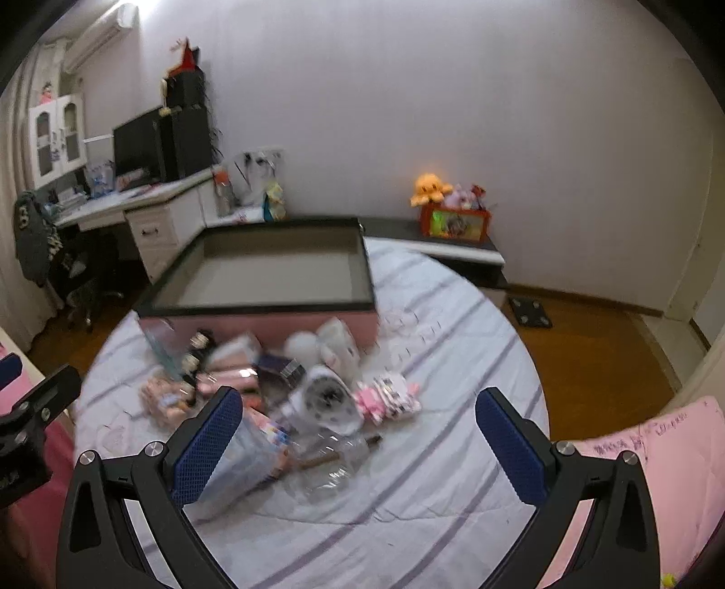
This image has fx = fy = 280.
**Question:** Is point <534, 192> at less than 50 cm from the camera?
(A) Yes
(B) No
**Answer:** B

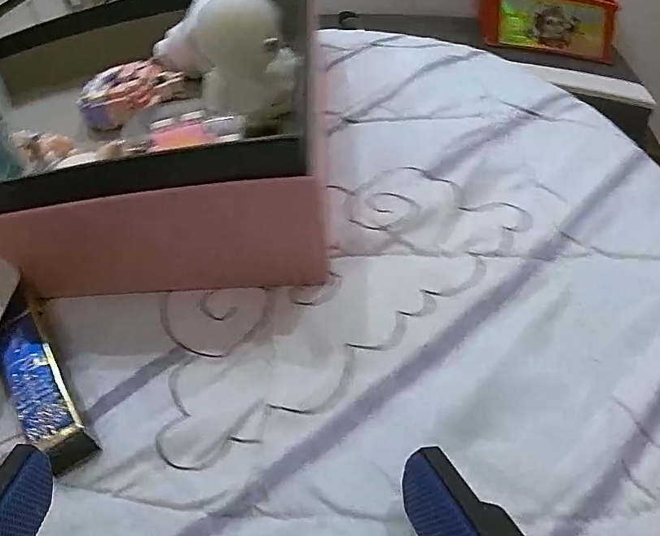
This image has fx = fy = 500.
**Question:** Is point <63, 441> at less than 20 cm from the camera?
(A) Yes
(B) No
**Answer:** A

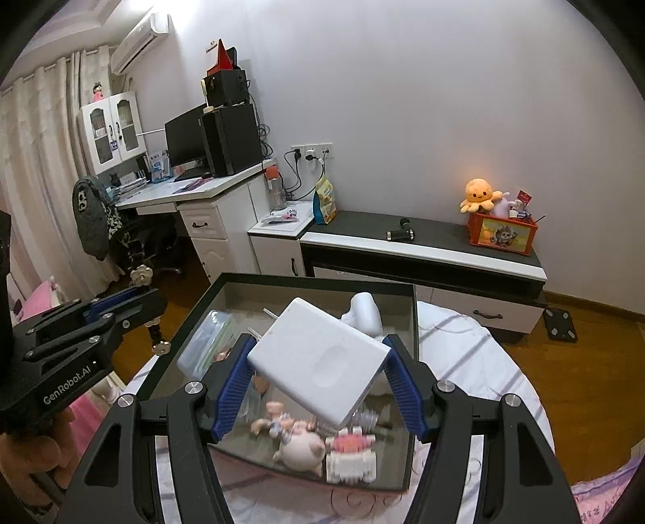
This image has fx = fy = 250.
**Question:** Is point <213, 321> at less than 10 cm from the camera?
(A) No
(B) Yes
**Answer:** A

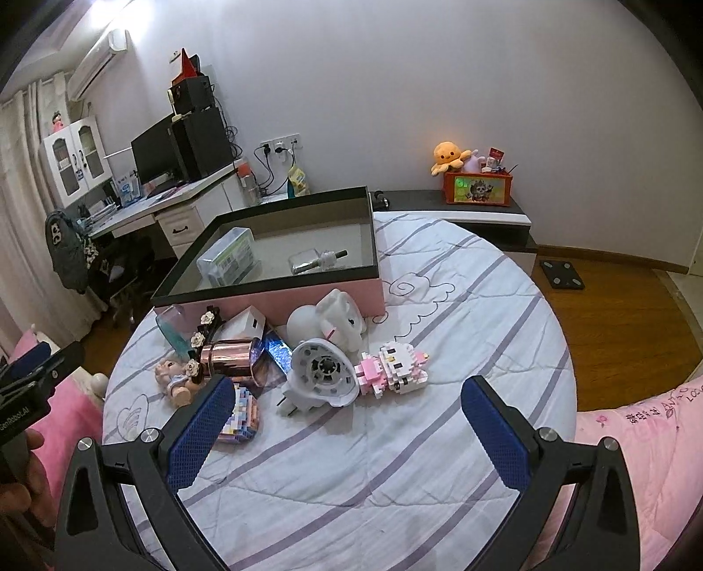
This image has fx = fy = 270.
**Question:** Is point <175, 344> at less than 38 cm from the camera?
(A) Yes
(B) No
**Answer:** A

